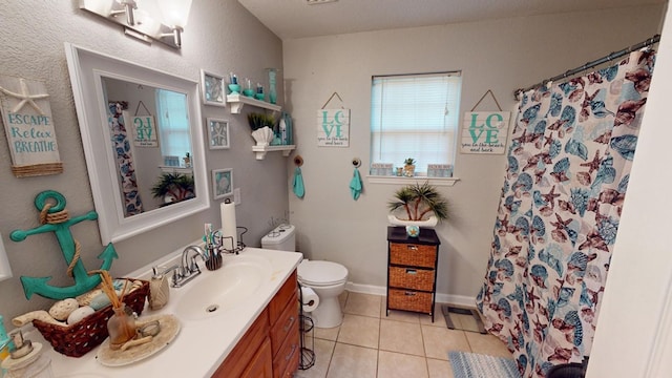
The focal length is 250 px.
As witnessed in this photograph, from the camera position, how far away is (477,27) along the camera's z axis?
1981 millimetres

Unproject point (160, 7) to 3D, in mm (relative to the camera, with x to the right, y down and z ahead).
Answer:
(-816, -840, 1181)

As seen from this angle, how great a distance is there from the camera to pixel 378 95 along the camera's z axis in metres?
2.30

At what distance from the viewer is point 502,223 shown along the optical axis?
2.01 metres

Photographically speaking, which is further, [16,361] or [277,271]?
[277,271]

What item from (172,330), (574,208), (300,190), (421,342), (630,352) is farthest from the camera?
(300,190)

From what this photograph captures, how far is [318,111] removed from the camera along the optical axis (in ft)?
7.80

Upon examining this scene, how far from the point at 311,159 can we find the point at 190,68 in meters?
1.29

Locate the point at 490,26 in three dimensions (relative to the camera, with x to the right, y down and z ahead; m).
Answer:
(1.19, -1.25, 1.96)

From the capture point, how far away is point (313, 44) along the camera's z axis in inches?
90.0

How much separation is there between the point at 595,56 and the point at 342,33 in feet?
6.21

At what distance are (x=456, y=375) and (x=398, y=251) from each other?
2.88ft

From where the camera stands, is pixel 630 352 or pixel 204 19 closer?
pixel 630 352

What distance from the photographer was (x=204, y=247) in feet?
4.41

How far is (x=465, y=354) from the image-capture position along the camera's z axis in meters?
1.84

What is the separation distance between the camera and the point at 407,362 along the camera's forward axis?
178cm

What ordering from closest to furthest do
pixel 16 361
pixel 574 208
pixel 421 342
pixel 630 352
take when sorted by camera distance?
pixel 630 352 < pixel 16 361 < pixel 574 208 < pixel 421 342

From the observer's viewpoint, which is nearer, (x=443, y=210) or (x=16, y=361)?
(x=16, y=361)

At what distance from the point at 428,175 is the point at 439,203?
256 millimetres

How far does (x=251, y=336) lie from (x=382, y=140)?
188cm

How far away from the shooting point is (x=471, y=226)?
2254 mm

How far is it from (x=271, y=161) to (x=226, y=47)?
2.97 ft

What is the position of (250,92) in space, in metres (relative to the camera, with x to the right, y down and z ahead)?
(-0.58, -0.66, 1.74)
